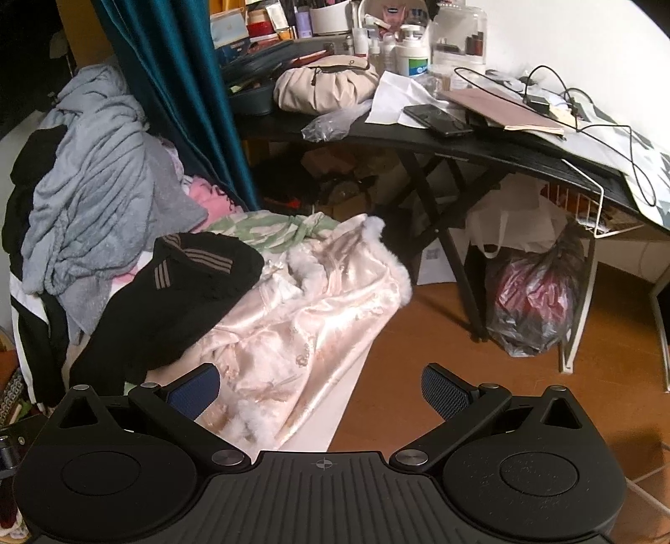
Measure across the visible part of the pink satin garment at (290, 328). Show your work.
Real size ≈ 20.3 cm
Edge pixels: (253, 288), (339, 379)
Size in the image = √((339 - 253)² + (379 - 288)²) = 125 px
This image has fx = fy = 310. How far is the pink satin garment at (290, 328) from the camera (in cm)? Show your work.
Depth = focal length · real size / size in the image = 310 · 20.3 / 125 = 50.3 cm
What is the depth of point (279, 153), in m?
1.00
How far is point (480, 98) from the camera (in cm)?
52.3
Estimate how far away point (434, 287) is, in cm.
114.6
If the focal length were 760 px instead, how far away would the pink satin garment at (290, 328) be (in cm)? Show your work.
Depth = focal length · real size / size in the image = 760 · 20.3 / 125 = 123.4 cm
